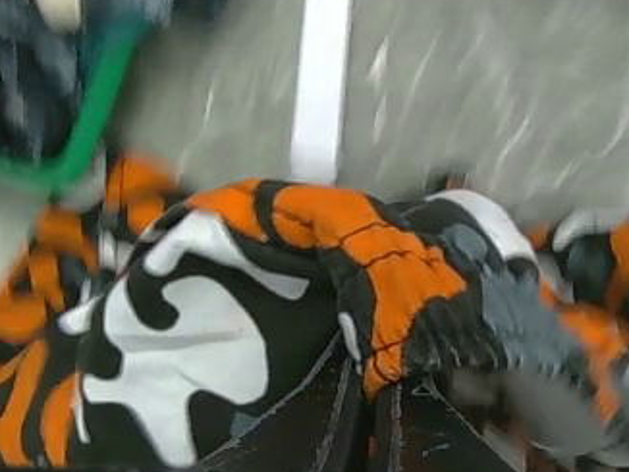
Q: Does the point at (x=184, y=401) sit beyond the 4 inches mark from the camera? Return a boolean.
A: true
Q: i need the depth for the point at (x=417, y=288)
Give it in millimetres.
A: 115 millimetres
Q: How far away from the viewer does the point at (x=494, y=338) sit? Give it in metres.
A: 0.116 metres
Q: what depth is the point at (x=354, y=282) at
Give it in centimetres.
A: 11.9 centimetres
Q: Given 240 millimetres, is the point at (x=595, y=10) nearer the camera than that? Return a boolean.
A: false
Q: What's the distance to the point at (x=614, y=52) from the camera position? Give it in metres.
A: 0.568 metres
